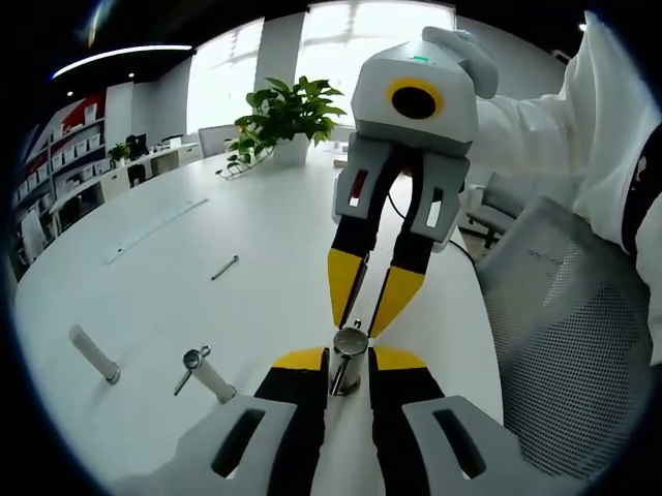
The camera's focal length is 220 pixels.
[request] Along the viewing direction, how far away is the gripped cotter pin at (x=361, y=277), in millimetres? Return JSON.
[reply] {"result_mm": 136}
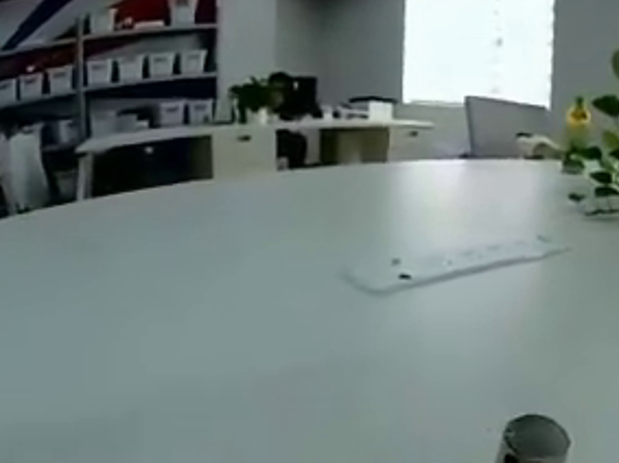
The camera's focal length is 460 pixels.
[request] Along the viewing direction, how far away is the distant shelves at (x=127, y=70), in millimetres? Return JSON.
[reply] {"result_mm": 4592}
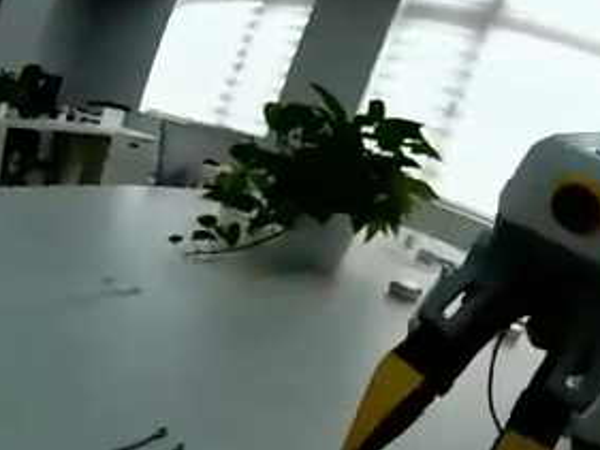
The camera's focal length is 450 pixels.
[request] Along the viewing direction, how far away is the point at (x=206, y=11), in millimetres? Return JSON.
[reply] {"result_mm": 3787}
